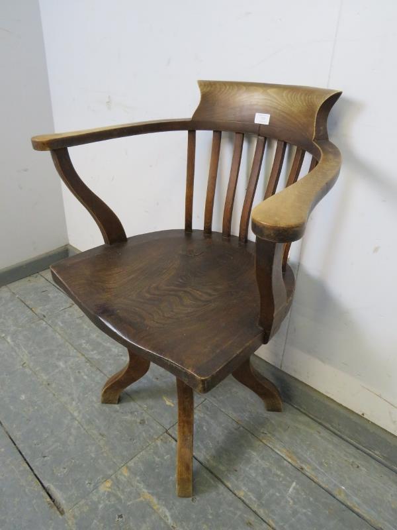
In this image, the depth of the chair back rest is roughly 4.2 ft.
The Euclidean distance from the chair seat at pixel (172, 299) to the chair back rest at pixel (263, 123) measures 1.7 ft.
The depth of the chair seat at pixel (172, 299) is 3.8 ft.
From where the picture was taken, the chair armrest at pixel (106, 134) is about 4.1 ft away.
The picture puts the curved top rail at a depth of 4.1 ft.
Looking through the camera, the chair leg at pixel (184, 440) is about 4.2 ft away.
Between point (232, 277) and point (319, 407), the object deeper in the scene is point (319, 407).
